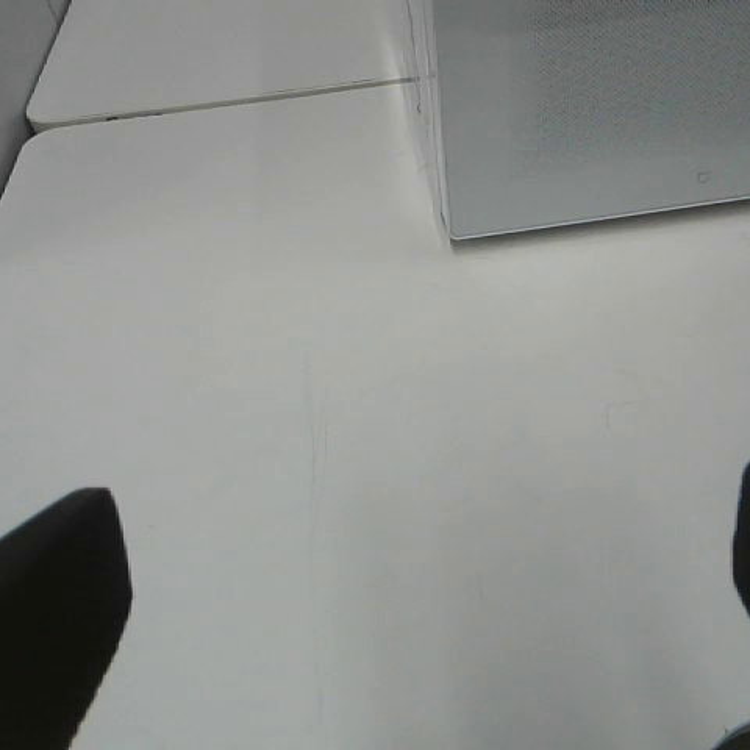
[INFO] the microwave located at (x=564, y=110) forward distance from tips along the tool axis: 37.9 cm
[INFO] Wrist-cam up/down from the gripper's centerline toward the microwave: up
